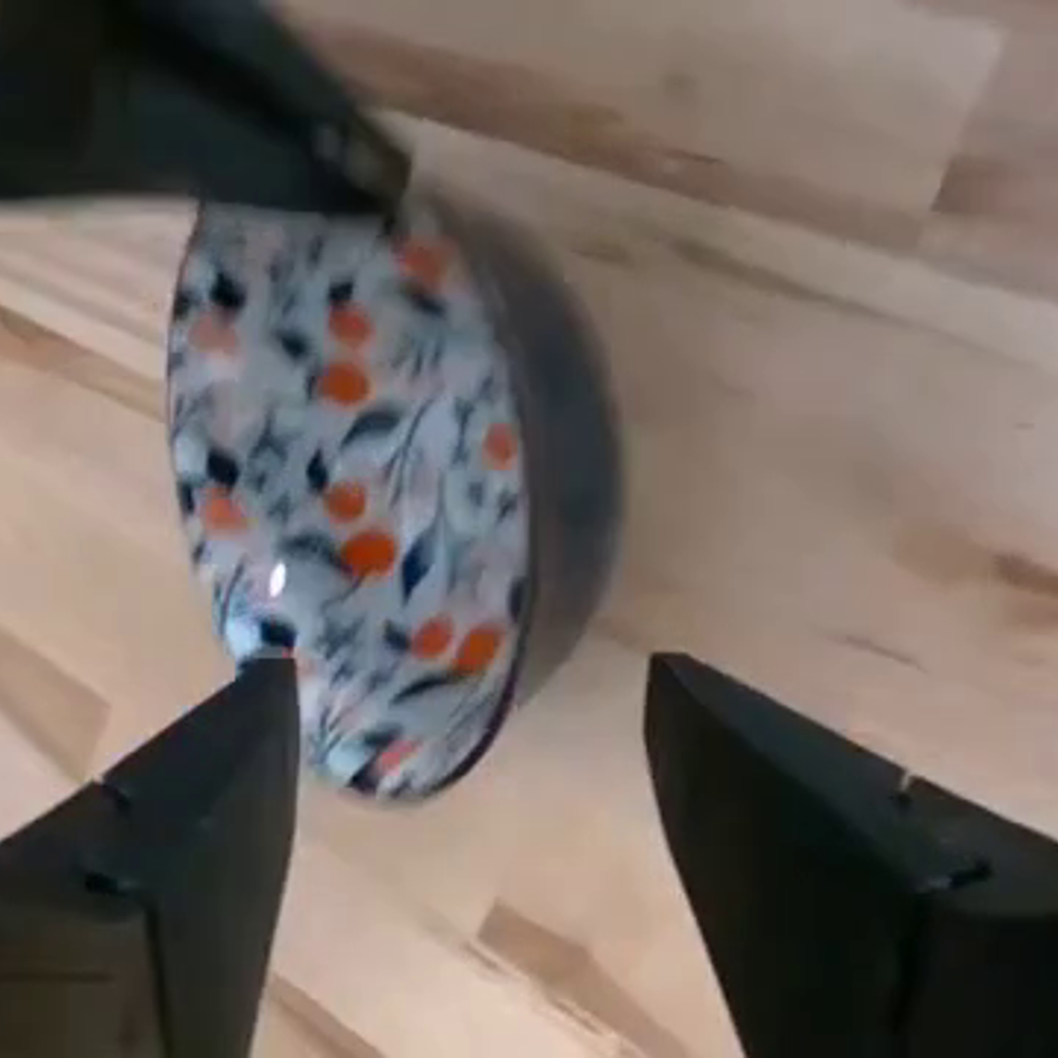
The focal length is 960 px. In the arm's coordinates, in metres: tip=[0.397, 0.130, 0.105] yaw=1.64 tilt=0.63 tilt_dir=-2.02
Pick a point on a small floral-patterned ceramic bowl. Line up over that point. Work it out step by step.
Small floral-patterned ceramic bowl: pixel (386, 386)
Spot straight below the gripper: (727, 592)
Offset right in the image ≈ -0.068 m
Offset up in the image ≈ 0.045 m
Image right, in the arm's axes = (cos(yaw), sin(yaw)) = (cos(1.64), sin(1.64)) = (-0.069, 0.998)
Image up, in the arm's axes = (-sin(yaw), cos(yaw)) = (-0.998, -0.069)
Move = offset right × image right + offset up × image up = -0.068 × (-0.069, 0.998) + 0.045 × (-0.998, -0.069) = (-0.040, -0.071) m
Target = tip + move = (0.397, 0.130) + (-0.040, -0.071) = (0.357, 0.059) m
Length of the move = √((-0.040)² + (-0.071)²) = 0.081 m
Lined up before moving (within 0.02 m)? 0.081 ≥ 0.02, so no
